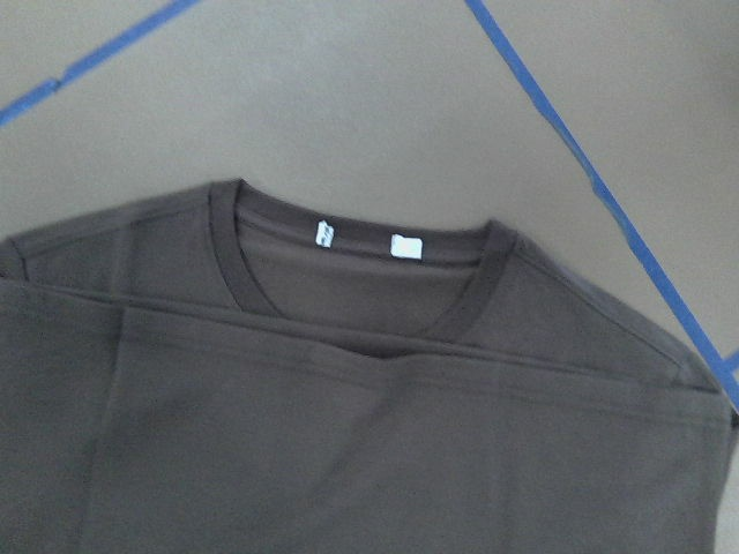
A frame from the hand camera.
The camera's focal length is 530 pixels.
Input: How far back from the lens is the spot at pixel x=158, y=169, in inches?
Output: Somewhere near 13.9 inches.
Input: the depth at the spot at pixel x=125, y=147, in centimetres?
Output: Somewhere near 35.3 centimetres.
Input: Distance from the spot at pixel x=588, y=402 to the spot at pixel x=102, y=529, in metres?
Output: Looks like 0.316 metres.
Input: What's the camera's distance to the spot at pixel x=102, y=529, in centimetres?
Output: 32.9 centimetres, roughly.
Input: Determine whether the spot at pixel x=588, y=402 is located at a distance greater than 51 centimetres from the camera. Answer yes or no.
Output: no
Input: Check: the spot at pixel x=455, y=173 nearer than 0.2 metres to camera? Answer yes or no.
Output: no
